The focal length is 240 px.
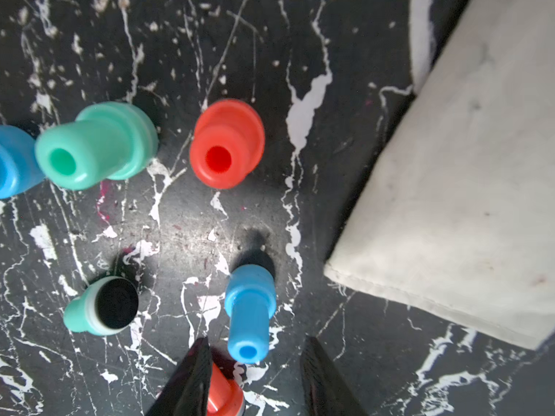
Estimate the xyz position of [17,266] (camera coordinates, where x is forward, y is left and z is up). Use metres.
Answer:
(0.121, 0.142, -0.030)

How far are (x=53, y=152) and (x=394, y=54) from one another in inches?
4.66

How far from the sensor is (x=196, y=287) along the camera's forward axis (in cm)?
13.3

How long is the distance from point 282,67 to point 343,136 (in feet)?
0.117

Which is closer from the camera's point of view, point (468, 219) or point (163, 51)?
point (163, 51)

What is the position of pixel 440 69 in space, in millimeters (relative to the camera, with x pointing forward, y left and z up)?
(95, -59, 47)

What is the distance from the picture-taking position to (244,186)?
0.111 m

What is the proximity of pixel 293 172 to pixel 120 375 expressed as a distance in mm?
176

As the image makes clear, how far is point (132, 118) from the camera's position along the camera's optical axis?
0.085m

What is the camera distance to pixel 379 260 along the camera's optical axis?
0.409ft

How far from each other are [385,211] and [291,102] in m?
0.061

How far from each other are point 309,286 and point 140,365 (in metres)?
0.126

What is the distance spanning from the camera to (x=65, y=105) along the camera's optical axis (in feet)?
0.306

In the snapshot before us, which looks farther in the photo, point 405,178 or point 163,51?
point 405,178

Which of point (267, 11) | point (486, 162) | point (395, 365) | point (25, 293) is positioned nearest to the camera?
point (267, 11)

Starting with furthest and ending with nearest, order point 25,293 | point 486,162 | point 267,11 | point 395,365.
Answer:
1. point 395,365
2. point 25,293
3. point 486,162
4. point 267,11

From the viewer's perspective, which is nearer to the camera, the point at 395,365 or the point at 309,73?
the point at 309,73

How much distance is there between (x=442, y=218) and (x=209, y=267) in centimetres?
11.4

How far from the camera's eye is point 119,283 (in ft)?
0.388

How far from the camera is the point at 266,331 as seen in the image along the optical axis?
0.104m

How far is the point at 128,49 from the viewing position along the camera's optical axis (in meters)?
0.088

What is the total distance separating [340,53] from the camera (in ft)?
0.307

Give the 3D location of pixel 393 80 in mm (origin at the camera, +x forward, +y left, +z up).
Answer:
(98, -44, 46)
